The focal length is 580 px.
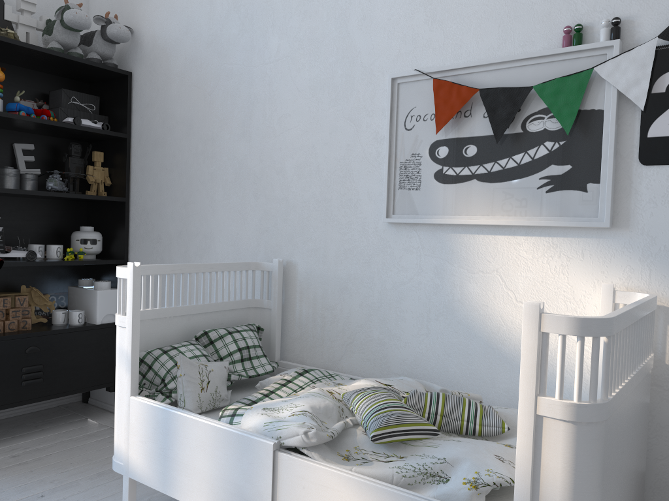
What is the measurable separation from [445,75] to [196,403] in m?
1.25

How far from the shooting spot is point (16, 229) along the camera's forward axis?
272cm

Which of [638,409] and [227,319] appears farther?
[227,319]

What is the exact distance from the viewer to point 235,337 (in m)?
2.00

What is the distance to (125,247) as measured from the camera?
111 inches

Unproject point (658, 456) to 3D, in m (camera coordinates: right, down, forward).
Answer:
(0.84, 0.52, 1.50)

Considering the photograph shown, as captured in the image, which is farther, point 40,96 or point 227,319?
point 40,96

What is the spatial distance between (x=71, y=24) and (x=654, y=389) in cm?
257

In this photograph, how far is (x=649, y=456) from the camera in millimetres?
1509

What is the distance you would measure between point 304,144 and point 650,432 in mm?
1447

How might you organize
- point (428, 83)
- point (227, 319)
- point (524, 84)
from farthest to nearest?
1. point (227, 319)
2. point (428, 83)
3. point (524, 84)

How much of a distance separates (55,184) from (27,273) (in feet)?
1.67

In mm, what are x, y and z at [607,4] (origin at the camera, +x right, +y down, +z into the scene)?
(732, -675, 1555)

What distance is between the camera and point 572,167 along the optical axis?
62.6 inches

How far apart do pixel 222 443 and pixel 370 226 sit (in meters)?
0.89

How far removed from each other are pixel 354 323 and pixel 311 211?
1.46 feet

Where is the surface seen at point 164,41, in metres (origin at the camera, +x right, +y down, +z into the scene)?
(-0.78, -0.98, 2.65)

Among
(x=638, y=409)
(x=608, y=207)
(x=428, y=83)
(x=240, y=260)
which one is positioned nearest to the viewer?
(x=638, y=409)

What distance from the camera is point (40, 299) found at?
8.78 feet

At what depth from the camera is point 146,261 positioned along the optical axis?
275 cm

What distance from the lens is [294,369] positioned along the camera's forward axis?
189 centimetres

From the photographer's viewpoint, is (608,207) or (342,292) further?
(342,292)

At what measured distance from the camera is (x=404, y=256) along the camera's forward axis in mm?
1930
